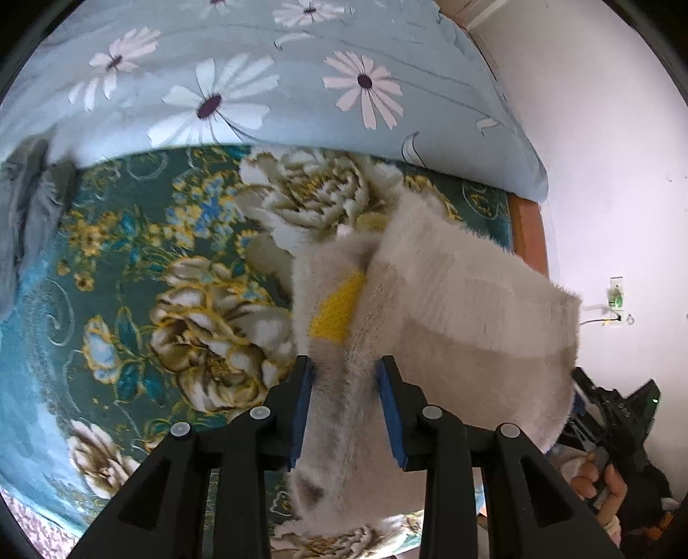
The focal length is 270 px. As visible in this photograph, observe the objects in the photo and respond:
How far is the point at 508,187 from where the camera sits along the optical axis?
0.434 meters

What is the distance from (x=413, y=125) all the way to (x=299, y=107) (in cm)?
16.9

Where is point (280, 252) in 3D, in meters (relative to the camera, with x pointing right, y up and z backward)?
(-0.077, 0.052, -0.329)

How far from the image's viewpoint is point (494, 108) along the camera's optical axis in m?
0.397

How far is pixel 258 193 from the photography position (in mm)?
323

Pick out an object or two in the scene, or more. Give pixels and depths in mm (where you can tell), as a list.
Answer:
- fuzzy sweater (452, 327)
- teal blanket (129, 275): 263 mm

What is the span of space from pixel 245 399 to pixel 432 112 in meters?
0.514

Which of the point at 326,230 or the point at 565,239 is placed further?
the point at 565,239

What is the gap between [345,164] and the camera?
1.187 ft

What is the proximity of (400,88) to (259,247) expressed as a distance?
342 mm

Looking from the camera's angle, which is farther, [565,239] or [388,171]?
[565,239]

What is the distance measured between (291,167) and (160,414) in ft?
1.262

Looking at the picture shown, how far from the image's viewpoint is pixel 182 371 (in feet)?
0.908

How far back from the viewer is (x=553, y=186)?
4.084 feet

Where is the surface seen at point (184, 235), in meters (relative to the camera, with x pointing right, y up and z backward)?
(-0.201, 0.074, -0.290)

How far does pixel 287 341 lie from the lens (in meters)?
0.325

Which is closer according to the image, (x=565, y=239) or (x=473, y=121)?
(x=473, y=121)

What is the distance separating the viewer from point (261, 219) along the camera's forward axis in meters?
0.323
